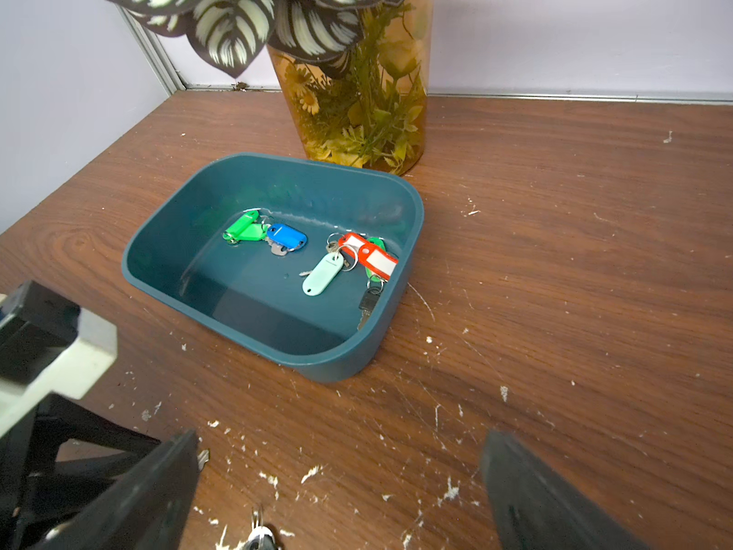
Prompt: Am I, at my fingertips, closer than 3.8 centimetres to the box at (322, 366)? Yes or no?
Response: No

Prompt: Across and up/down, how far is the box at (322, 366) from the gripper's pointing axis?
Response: Left by 0.1 inches, then down by 1.6 inches

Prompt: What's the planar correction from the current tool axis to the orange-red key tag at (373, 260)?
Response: Right by 1.7 inches, then down by 1.1 inches

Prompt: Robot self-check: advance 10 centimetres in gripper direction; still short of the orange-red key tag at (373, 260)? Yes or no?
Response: Yes

